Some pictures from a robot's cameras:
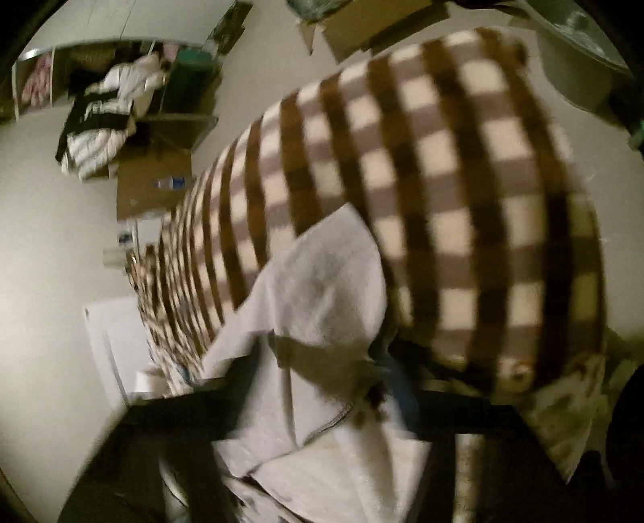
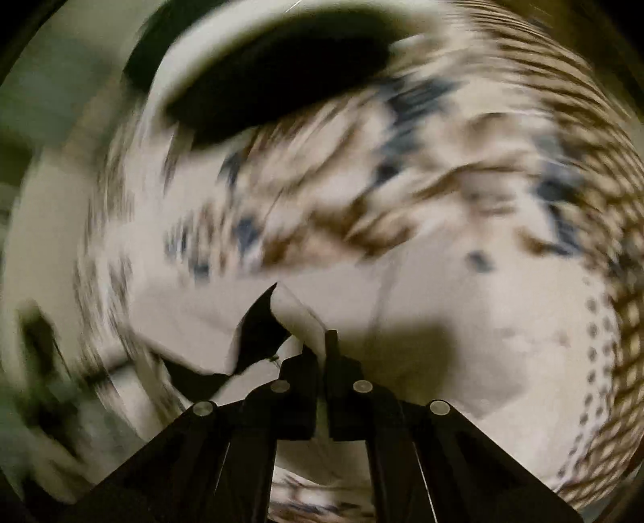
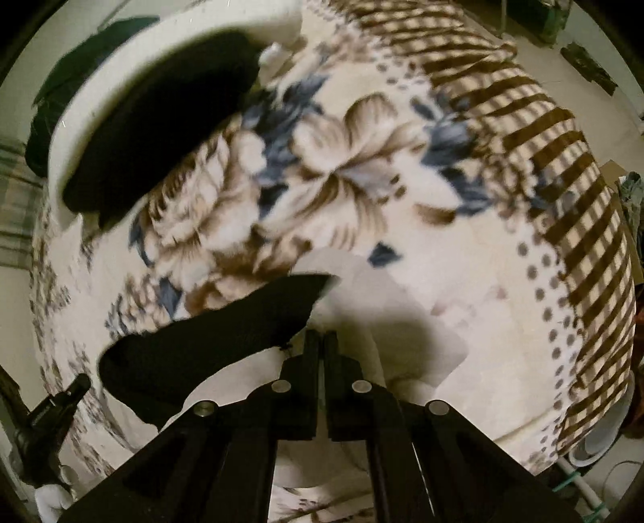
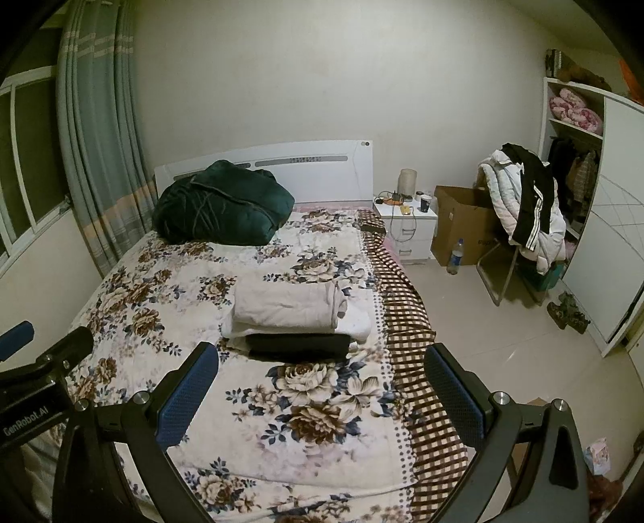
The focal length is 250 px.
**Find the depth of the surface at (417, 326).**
816 millimetres.

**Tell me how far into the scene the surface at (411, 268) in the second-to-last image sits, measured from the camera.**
181 millimetres.

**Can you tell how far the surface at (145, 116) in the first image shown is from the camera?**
1029 millimetres.

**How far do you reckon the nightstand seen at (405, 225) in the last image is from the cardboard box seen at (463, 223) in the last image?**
486 millimetres.

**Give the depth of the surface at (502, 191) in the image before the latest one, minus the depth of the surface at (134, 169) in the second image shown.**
-378 millimetres.

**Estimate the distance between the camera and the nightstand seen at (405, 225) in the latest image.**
1688 millimetres.

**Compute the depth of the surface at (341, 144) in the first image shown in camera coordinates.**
85 millimetres.

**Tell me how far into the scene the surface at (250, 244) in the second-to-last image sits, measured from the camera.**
217 millimetres.

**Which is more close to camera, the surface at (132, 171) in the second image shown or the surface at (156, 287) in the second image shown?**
The surface at (156, 287) in the second image shown.

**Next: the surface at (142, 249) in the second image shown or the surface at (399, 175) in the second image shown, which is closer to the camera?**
The surface at (399, 175) in the second image shown.

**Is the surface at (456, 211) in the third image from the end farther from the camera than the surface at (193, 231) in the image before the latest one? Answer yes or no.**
No.

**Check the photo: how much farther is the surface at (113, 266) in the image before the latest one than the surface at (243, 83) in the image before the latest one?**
86 millimetres.

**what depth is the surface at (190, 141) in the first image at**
1205 millimetres.

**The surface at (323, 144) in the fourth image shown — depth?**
1600 millimetres.

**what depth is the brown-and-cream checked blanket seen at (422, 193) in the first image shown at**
68 millimetres.

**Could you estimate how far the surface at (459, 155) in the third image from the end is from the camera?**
172 millimetres.

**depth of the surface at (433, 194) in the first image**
66 millimetres.

